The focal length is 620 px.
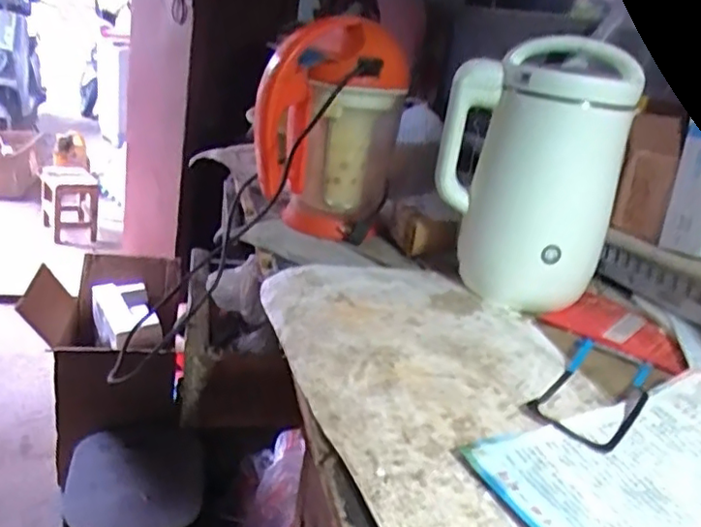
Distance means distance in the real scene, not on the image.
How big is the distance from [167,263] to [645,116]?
3.732 feet

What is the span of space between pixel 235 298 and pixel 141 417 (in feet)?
2.015

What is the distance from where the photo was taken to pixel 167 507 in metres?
1.166

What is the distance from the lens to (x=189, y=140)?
217.1 centimetres

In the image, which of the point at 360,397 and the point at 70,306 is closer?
the point at 360,397

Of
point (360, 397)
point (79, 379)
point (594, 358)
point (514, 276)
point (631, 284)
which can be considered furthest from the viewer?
point (79, 379)

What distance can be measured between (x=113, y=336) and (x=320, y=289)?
818mm

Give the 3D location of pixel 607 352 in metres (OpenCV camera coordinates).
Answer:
(0.271, 0.094, 0.655)

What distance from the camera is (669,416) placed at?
54.5 cm

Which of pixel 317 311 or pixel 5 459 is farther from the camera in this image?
pixel 5 459

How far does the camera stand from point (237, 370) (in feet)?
2.399

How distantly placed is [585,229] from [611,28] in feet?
1.054

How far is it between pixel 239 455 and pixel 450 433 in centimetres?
94.4

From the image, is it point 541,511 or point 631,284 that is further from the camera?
point 631,284

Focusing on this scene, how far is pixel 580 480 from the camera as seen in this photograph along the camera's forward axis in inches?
18.78

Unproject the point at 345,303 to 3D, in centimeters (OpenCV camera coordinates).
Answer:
(-0.6, 4.4, 68.6)

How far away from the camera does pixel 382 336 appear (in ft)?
2.068

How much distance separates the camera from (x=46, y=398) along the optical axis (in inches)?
63.12

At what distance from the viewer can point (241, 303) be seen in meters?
0.776

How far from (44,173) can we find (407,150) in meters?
2.098

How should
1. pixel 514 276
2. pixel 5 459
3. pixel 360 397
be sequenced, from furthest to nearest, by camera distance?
pixel 5 459
pixel 514 276
pixel 360 397

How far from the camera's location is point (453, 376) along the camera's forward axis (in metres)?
0.588

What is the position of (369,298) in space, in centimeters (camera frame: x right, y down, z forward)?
(2.1, 4.0, 70.6)
